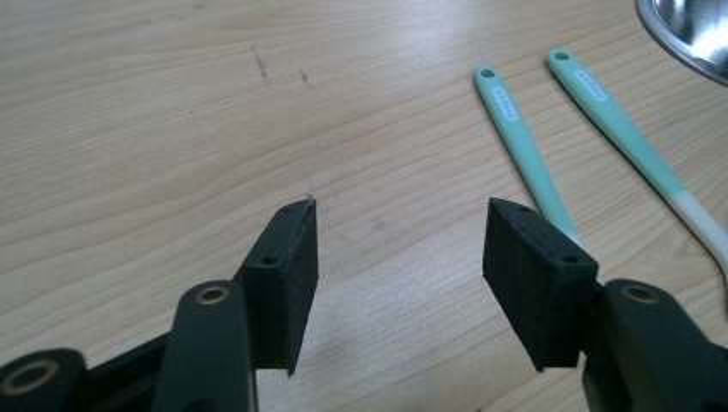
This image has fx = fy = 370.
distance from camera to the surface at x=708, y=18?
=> Approximately 0.233 meters.
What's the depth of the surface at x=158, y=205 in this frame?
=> Approximately 0.172 meters.
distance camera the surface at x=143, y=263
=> Approximately 0.158 meters.
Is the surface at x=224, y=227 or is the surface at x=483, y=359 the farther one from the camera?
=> The surface at x=224, y=227.
